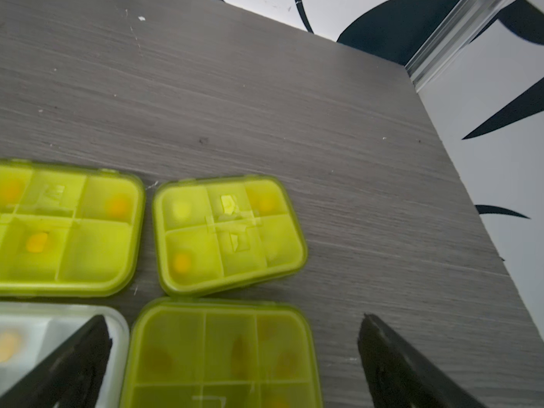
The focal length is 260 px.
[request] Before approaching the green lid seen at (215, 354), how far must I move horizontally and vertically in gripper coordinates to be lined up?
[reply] left: 1.4 cm / down: 3.7 cm
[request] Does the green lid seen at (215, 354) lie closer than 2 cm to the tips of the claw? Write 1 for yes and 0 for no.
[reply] 0
